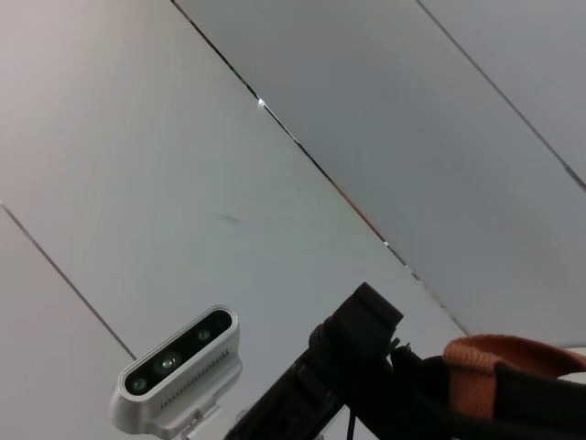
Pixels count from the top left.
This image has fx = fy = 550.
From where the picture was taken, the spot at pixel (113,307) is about 812 millimetres away.
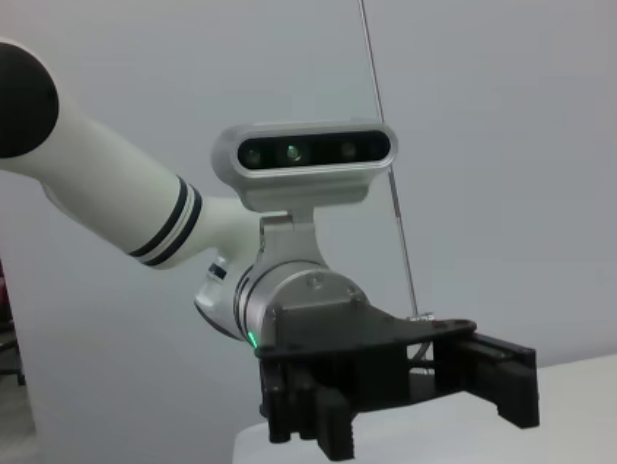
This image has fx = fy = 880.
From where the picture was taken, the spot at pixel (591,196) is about 875 millimetres away.
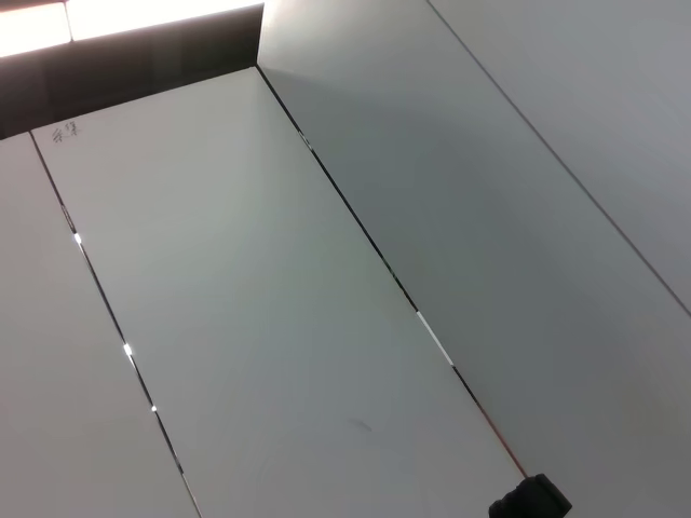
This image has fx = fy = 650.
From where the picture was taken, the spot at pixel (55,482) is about 805 millimetres away.
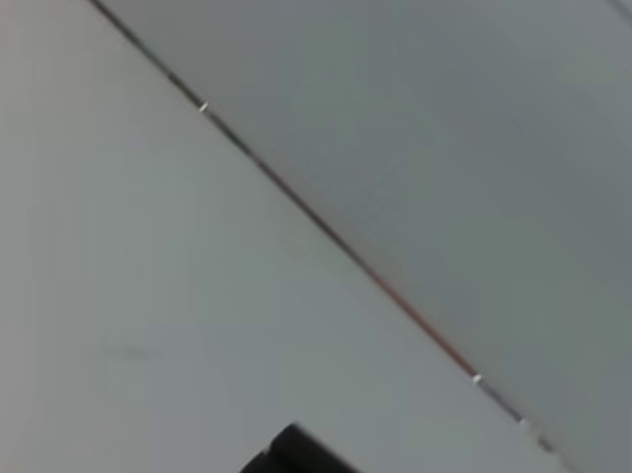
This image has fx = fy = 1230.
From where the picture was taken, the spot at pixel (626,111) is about 701 millimetres away.
